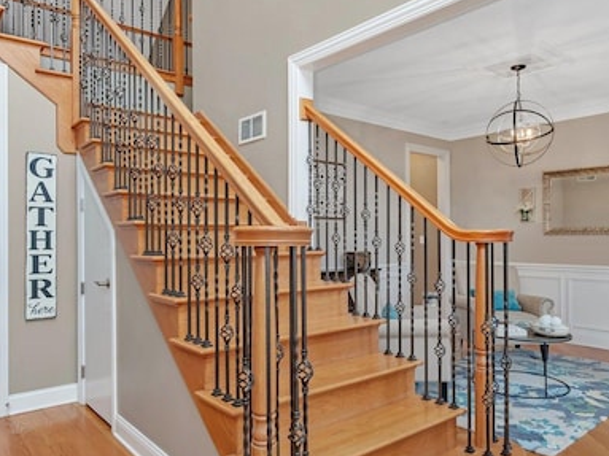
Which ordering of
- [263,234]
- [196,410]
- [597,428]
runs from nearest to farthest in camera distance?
[263,234] < [196,410] < [597,428]

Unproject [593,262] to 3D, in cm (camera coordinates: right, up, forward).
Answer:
(333, -41, 561)

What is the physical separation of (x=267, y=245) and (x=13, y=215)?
108 inches

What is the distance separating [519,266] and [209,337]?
5079 millimetres

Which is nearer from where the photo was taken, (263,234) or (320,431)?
(263,234)

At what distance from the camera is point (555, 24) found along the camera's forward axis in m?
3.74

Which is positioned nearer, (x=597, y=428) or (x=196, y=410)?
(x=196, y=410)

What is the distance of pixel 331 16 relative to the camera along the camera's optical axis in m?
3.10

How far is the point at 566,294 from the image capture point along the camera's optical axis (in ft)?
19.0

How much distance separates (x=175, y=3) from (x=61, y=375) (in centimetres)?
357

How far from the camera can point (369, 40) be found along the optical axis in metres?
2.85

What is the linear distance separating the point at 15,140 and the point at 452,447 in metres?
3.44

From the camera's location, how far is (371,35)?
2.81m

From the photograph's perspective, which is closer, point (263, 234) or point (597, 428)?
point (263, 234)

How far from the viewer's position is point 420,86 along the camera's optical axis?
5.16 meters

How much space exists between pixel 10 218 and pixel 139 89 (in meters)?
1.66

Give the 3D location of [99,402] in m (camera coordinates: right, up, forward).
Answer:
(-1.37, -1.18, 3.28)

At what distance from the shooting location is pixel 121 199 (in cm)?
294

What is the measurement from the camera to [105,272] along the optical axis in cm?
319

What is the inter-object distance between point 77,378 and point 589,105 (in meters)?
5.86

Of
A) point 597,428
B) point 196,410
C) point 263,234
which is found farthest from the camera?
point 597,428

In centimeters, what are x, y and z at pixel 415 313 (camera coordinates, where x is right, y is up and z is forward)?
(85, -66, 373)

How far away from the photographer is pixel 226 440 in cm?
192
